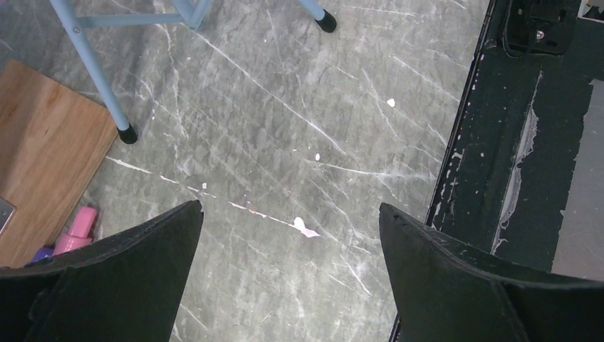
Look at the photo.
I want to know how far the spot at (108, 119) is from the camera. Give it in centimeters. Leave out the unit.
40.3
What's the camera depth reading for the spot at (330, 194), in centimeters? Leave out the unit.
35.0
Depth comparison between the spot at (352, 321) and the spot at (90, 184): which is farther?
spot at (90, 184)
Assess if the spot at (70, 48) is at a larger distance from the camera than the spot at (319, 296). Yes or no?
yes
